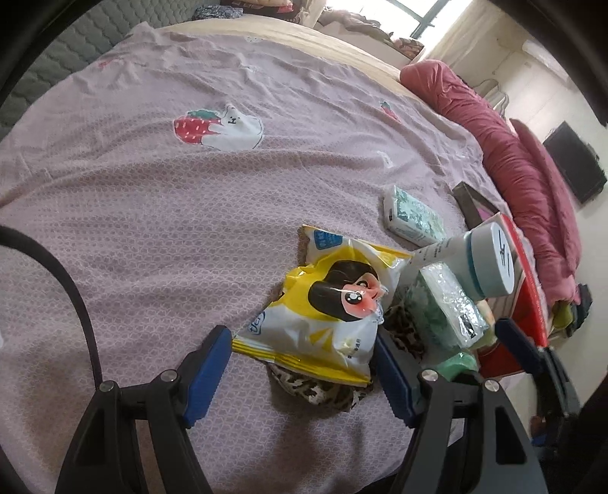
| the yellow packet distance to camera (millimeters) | 113 |
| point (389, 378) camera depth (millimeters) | 84 |
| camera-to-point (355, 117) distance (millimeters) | 311 |
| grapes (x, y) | Not in view. |
